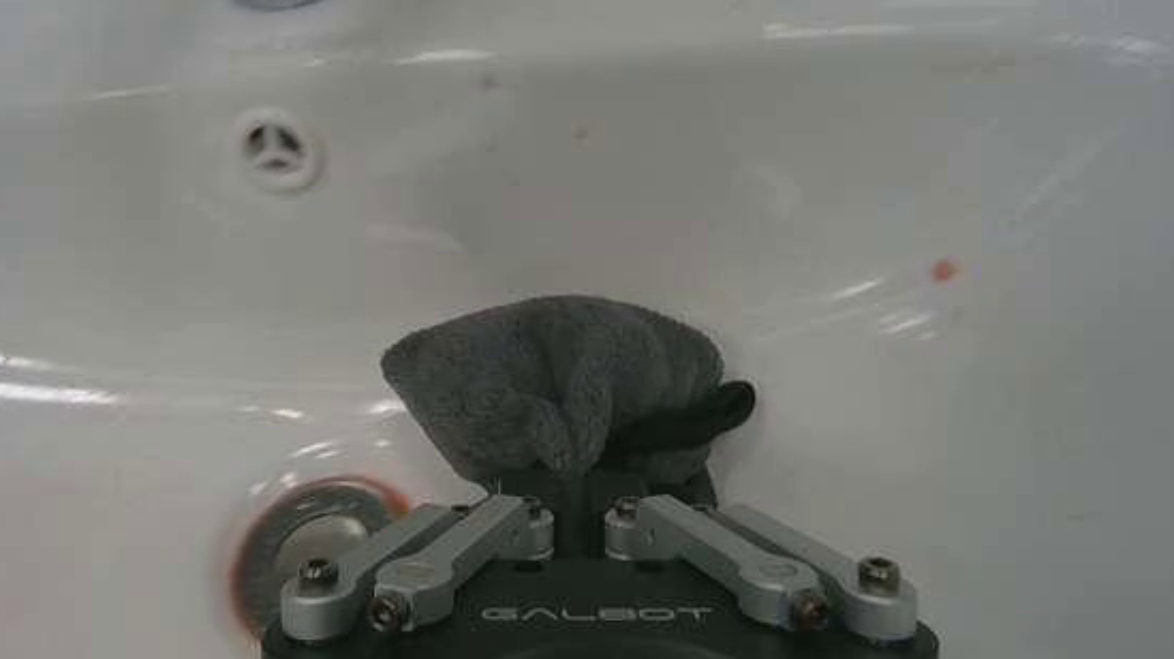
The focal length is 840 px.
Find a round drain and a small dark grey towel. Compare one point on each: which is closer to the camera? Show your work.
Round drain: pixel (276, 150), depth ≈ 25.8 cm
Small dark grey towel: pixel (552, 384), depth ≈ 21.4 cm
Compare the depths: 21.4 < 25.8
Closer: small dark grey towel
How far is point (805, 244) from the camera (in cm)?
24.8
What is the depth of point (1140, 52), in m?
0.192
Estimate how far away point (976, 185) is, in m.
0.225
